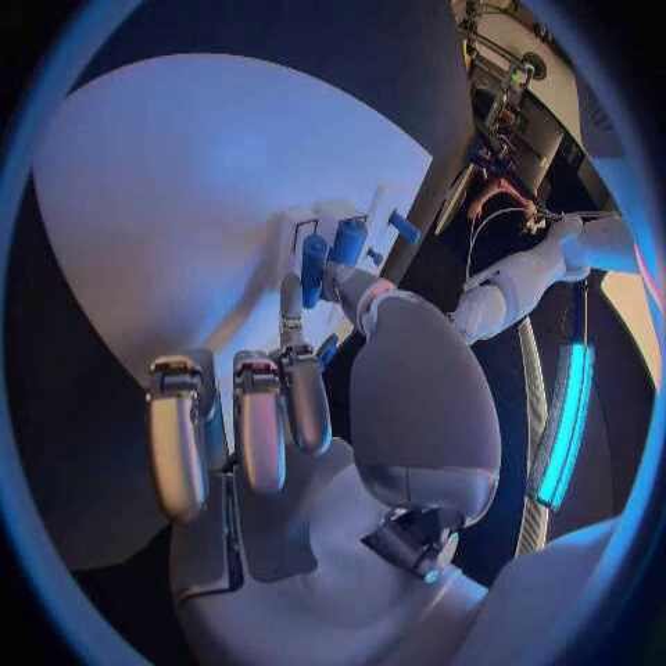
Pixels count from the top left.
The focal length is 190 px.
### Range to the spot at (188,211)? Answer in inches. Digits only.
2.4

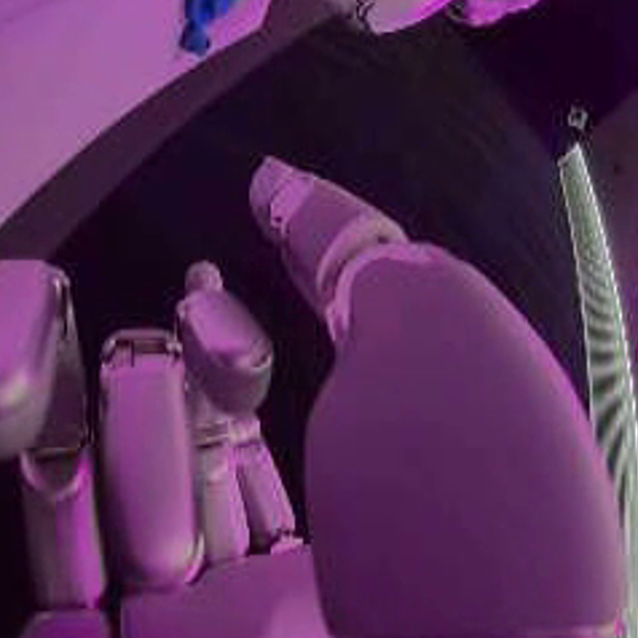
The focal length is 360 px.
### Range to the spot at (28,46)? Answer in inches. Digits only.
4.9

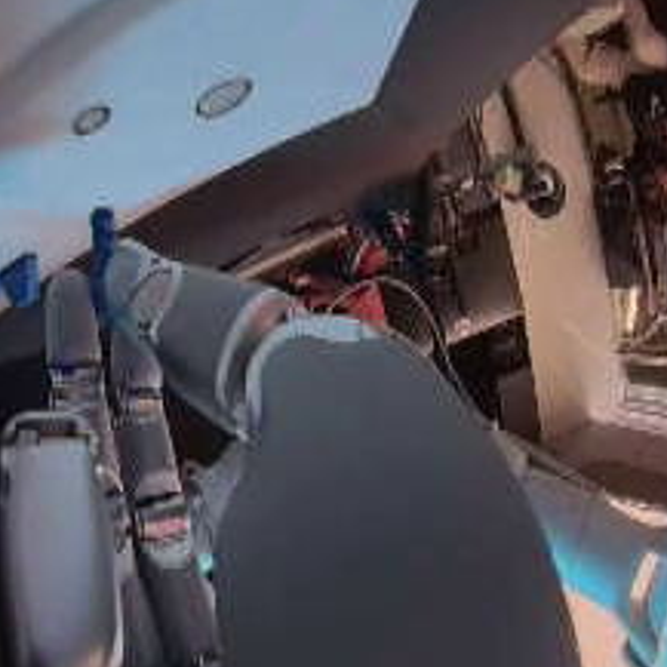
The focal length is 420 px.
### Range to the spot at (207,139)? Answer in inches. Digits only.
7.1

